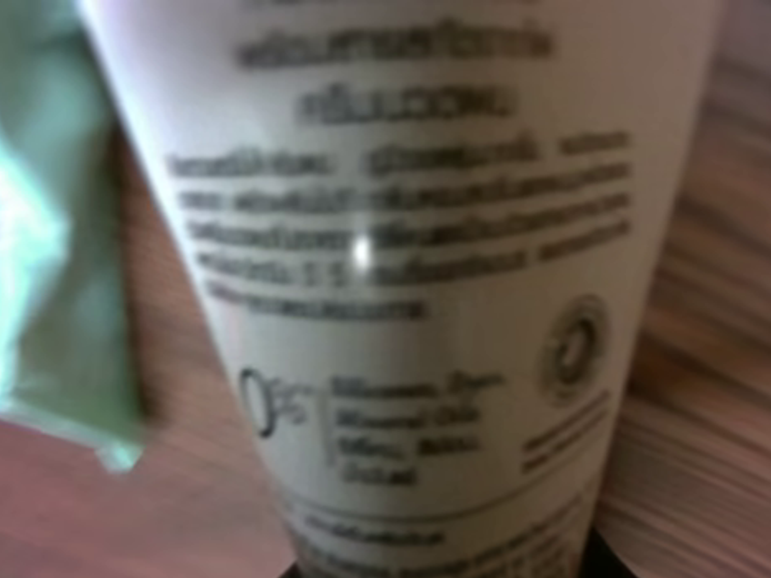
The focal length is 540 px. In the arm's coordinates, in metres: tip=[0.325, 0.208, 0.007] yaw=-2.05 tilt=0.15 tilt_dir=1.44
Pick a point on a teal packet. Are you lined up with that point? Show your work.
Teal packet: at (32, 353)
Spot straight below the gripper: (468, 433)
Gap right in the picture ≈ -0.071 m
Gap up in the picture ≈ 0.024 m
Picture right, in the arm's axes = (cos(yaw), sin(yaw)) = (cos(-2.05), sin(-2.05)) = (-0.461, -0.887)
Picture up, in the arm's axes = (-sin(yaw), cos(yaw)) = (0.887, -0.461)
Move = gap right * picture right + gap up * picture up = -0.071 * (-0.461, -0.887) + 0.024 * (0.887, -0.461) = (0.054, 0.052) m
New position = tip + move = (0.325, 0.208) + (0.054, 0.052) = (0.379, 0.260) m
Distance to move = sqrt(0.054^2 + 0.052^2) = 0.075 m
Lined up (within 0.02 m)? 0.075 >= 0.02, so no
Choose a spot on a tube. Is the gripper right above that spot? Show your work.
Tube: at (348, 142)
Spot straight below the gripper: (468, 433)
Gap right in the picture ≈ -0.007 m
Gap up in the picture ≈ 0.064 m
Picture right, in the arm's axes = (cos(yaw), sin(yaw)) = (cos(-2.05), sin(-2.05)) = (-0.461, -0.887)
Picture up, in the arm's axes = (-sin(yaw), cos(yaw)) = (0.887, -0.461)
Move = gap right * picture right + gap up * picture up = -0.007 * (-0.461, -0.887) + 0.064 * (0.887, -0.461) = (0.060, -0.023) m
New position = tip + move = (0.325, 0.208) + (0.060, -0.023) = (0.385, 0.185) m
Distance to move = sqrt(0.060^2 + (-0.023)^2) = 0.064 m
Lined up (within 0.02 m)? 0.064 >= 0.02, so no
